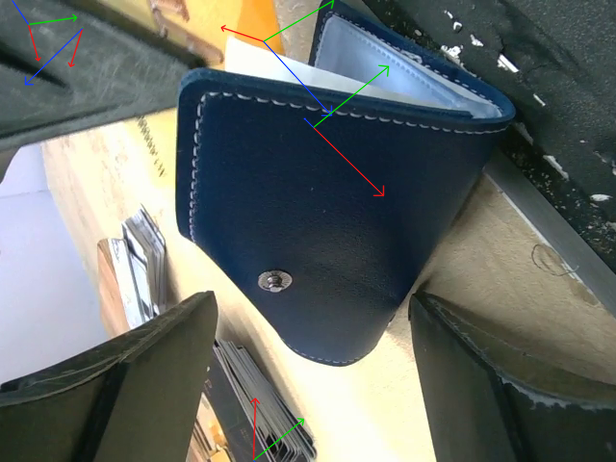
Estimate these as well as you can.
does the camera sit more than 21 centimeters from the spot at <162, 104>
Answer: nope
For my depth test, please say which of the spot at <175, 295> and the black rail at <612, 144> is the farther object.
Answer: the spot at <175, 295>
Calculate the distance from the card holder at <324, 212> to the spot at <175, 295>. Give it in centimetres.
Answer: about 31.0 centimeters
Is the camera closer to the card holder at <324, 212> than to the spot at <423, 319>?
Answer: yep
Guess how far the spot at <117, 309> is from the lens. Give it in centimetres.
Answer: about 54.9 centimeters
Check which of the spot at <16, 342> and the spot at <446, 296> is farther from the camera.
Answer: the spot at <16, 342>
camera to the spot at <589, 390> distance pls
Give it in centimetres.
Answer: about 6.4 centimeters
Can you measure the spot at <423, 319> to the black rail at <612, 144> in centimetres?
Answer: about 6.9 centimeters
